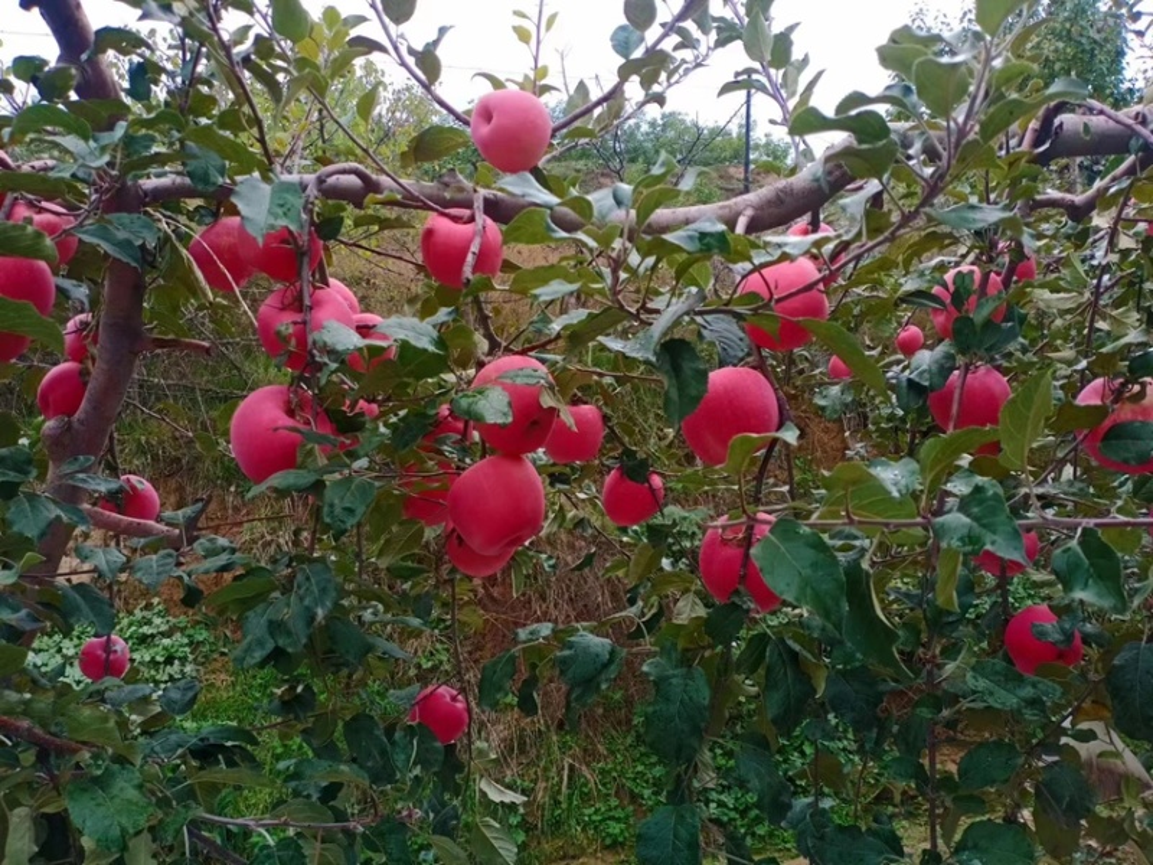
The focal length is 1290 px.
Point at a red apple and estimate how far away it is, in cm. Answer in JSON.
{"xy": [273, 430], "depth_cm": 113.3}
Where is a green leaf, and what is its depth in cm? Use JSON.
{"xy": [802, 570], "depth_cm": 93.3}
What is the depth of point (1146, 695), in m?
1.22
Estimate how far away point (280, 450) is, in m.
1.14
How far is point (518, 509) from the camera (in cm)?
113.5
